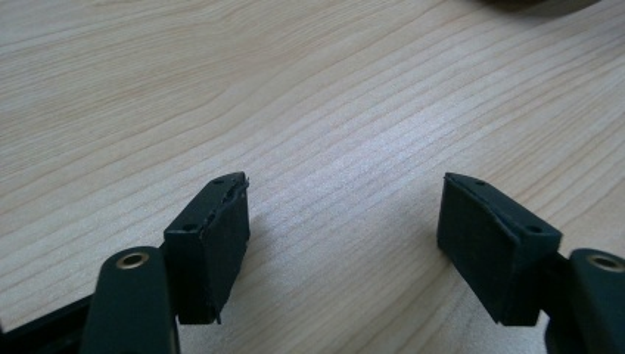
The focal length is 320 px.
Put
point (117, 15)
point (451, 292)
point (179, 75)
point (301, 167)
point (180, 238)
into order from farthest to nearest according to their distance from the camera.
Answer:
point (117, 15) > point (179, 75) > point (301, 167) > point (451, 292) > point (180, 238)

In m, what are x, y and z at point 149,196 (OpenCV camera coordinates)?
(-0.059, 0.007, 0.115)

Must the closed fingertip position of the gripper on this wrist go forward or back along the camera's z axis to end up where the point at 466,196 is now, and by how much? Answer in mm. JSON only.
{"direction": "back", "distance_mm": 35}

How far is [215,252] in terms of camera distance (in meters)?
0.070

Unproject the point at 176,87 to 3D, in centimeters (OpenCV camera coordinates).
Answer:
(-6.1, -4.0, 14.1)

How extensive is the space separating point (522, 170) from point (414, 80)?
2.26 inches

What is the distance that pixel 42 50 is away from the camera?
153 mm

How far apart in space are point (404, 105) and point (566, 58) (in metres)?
0.086

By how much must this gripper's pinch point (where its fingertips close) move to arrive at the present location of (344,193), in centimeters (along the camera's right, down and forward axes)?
(0.2, -0.1, 0.2)

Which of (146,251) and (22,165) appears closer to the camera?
(146,251)

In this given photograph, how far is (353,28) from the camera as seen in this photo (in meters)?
0.161

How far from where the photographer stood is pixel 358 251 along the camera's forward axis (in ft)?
0.343

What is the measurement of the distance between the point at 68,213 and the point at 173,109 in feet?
0.178

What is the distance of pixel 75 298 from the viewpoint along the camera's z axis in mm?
97

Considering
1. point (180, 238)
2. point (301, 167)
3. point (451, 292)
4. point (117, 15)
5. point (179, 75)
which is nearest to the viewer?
point (180, 238)

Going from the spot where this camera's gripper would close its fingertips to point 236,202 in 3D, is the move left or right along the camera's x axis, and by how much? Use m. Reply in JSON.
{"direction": "left", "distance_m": 0.029}

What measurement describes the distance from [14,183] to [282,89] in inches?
4.24

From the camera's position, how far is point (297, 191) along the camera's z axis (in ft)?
0.379

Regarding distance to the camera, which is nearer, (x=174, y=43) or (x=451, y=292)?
(x=451, y=292)

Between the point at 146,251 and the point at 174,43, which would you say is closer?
the point at 146,251

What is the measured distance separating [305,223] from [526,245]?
65 millimetres

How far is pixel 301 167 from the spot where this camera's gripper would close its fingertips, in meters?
0.019

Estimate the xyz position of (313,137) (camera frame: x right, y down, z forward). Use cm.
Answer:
(0.0, -1.6, 12.7)

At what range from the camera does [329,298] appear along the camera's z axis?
0.097 metres

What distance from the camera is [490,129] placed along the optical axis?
0.129 meters

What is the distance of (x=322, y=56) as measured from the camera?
0.495 ft

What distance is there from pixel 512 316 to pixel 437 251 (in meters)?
0.038
